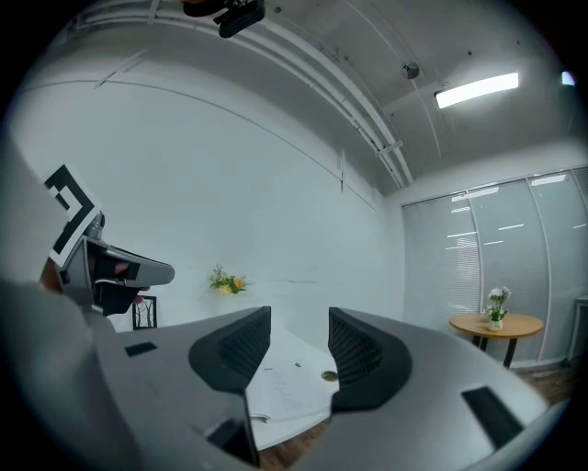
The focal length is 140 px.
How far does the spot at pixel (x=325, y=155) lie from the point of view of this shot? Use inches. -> 54.9
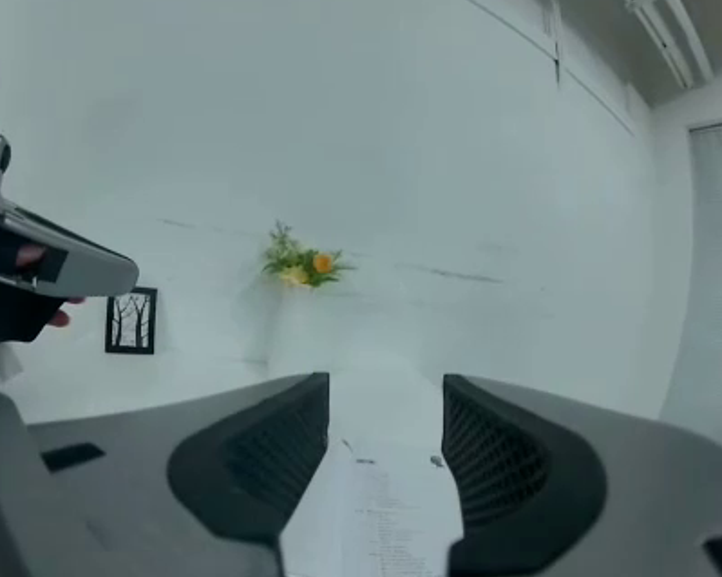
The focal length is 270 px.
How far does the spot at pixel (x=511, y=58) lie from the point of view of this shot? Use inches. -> 30.0
